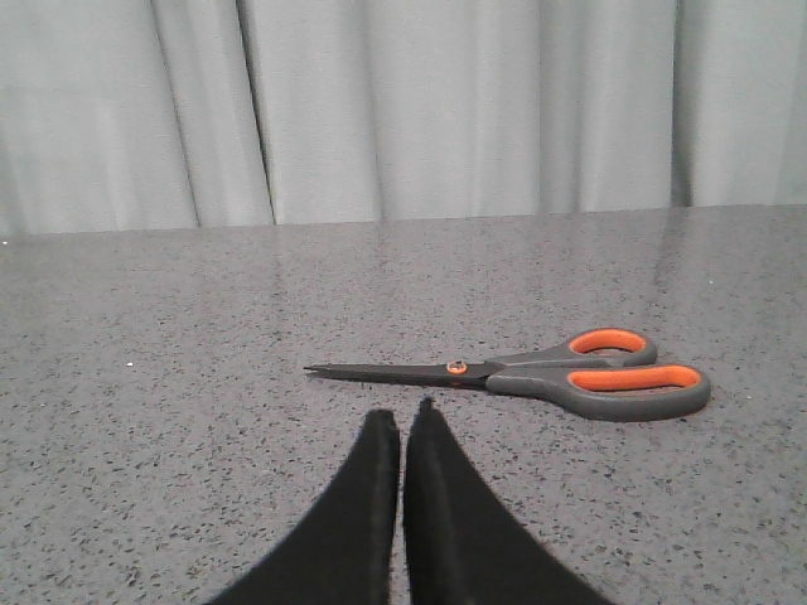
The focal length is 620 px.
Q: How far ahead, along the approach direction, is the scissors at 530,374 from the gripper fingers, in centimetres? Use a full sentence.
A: The approach depth from the fingertips to the scissors at 530,374 is about 17 centimetres.
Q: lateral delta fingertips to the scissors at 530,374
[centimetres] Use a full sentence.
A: For the fingers to line up with the scissors at 530,374, the hand should shift 7 centimetres right.
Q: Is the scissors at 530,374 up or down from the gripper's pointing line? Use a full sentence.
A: To aim directly at the scissors at 530,374, the end effector must shift, in its own frame, down.
